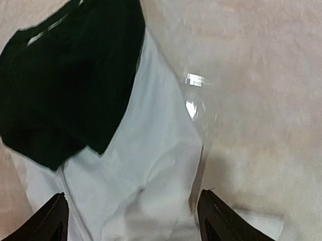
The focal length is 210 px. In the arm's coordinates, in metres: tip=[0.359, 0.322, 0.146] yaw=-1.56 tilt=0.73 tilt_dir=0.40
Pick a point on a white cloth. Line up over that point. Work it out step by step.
White cloth: pixel (161, 153)
Where the gripper would land: (172, 171)
Error right in the image ≈ -0.012 m
Error up in the image ≈ 0.020 m
Image right, in the arm's axes = (cos(yaw), sin(yaw)) = (cos(-1.56), sin(-1.56)) = (0.011, -1.000)
Image up, in the arm's axes = (-sin(yaw), cos(yaw)) = (1.000, 0.011)
Move = error right * image right + error up * image up = -0.012 * (0.011, -1.000) + 0.020 * (1.000, 0.011) = (0.020, 0.012) m
Goal = tip + move = (0.359, 0.322) + (0.020, 0.012) = (0.379, 0.334) m
Length of the move = sqrt(0.020^2 + 0.012^2) = 0.023 m
Already lined up (within 0.02 m)? 0.023 >= 0.02, so no
